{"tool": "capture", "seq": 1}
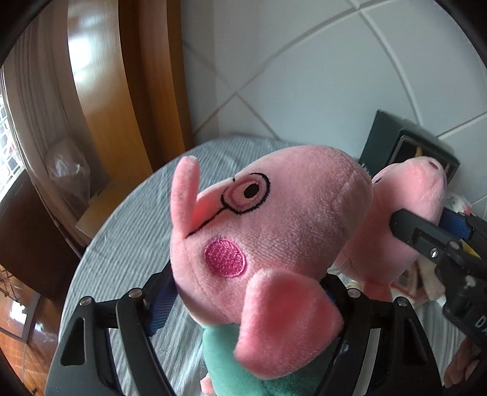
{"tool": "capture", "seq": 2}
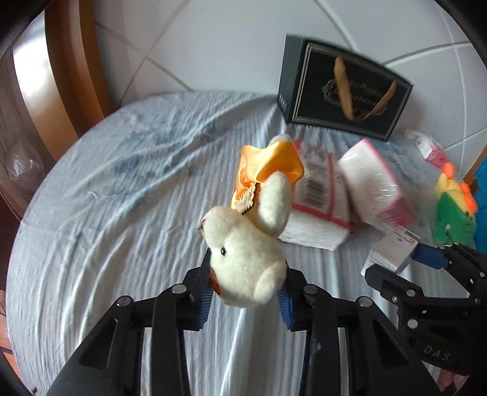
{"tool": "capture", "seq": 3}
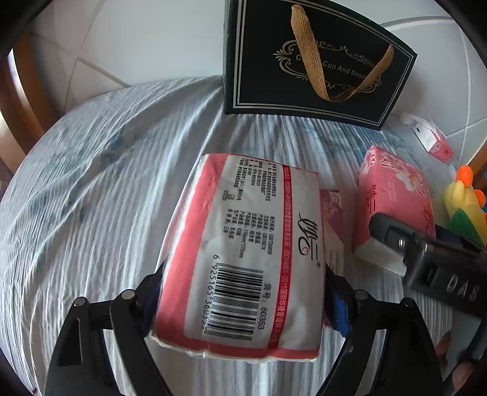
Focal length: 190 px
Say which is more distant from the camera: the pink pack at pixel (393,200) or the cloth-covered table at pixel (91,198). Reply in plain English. The cloth-covered table is the farther one.
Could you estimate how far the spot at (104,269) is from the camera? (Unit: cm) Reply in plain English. I'd estimate 12.0 centimeters.
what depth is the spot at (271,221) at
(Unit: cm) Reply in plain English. It's about 8.9 centimeters away.
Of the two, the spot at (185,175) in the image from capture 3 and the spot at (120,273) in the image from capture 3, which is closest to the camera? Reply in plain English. The spot at (120,273) in the image from capture 3 is closer to the camera.
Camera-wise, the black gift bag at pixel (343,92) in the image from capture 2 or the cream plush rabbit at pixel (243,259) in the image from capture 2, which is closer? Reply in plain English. The closer one is the cream plush rabbit.
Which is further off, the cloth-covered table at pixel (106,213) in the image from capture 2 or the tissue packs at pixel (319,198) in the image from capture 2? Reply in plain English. The cloth-covered table is deeper.
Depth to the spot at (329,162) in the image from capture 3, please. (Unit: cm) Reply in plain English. It's about 19.4 centimeters away.
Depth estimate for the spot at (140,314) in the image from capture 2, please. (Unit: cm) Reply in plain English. Approximately 6.2 centimeters.
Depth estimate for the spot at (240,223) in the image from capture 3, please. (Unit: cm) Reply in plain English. Depth: 8.6 centimeters.
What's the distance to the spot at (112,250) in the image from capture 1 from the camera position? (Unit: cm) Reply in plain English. 27.0 centimeters from the camera.
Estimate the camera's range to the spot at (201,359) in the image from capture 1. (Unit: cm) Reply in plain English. The depth is 17.1 centimeters.
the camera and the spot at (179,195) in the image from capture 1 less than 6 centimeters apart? no
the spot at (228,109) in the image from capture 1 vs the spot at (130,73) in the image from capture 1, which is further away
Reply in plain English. That's the spot at (228,109) in the image from capture 1.
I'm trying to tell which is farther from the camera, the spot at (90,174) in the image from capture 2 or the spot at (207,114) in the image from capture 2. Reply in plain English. The spot at (207,114) in the image from capture 2 is the more distant one.
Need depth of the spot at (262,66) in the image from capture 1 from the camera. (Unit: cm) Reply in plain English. The camera is 36.9 centimeters from the spot at (262,66) in the image from capture 1.
